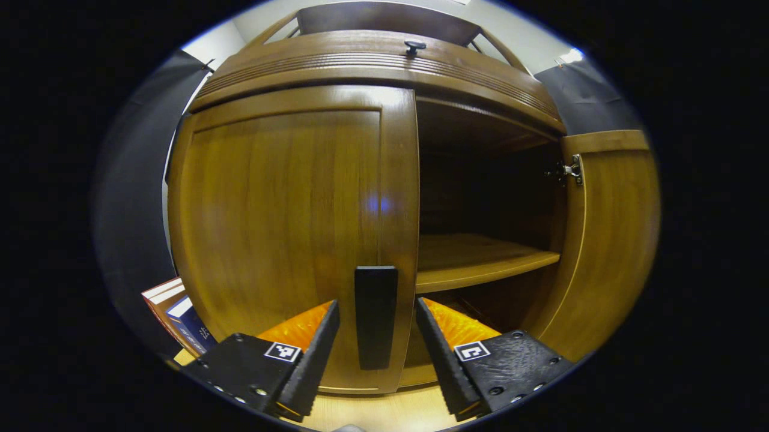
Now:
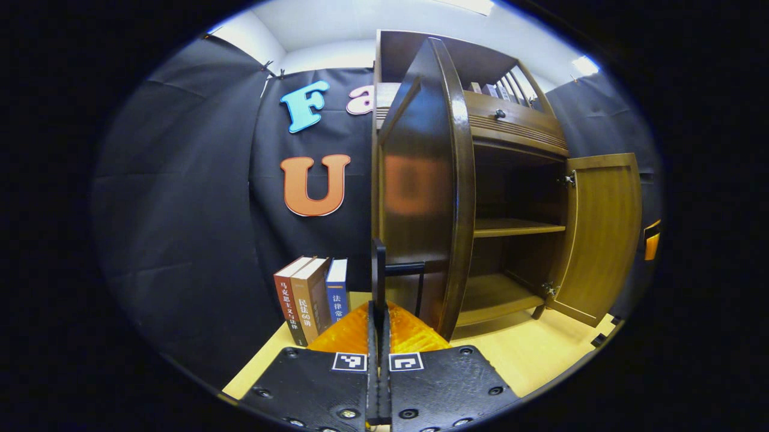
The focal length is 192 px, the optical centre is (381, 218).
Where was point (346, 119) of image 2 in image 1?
hidden
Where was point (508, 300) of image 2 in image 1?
hidden
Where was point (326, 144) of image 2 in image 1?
hidden
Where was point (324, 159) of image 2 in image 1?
hidden
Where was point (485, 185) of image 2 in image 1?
[429, 183]
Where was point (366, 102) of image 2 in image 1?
hidden
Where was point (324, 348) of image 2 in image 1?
on the gripper
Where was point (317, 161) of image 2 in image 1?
hidden
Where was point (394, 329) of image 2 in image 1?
on the gripper
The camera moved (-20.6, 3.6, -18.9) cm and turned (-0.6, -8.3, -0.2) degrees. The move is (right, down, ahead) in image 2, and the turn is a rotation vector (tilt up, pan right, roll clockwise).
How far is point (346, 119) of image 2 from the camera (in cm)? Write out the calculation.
In image 1: hidden, so can't triangulate
Depth ≈ 75.0 cm
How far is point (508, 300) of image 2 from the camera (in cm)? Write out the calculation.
In image 1: hidden, so can't triangulate
Depth ≈ 45.0 cm
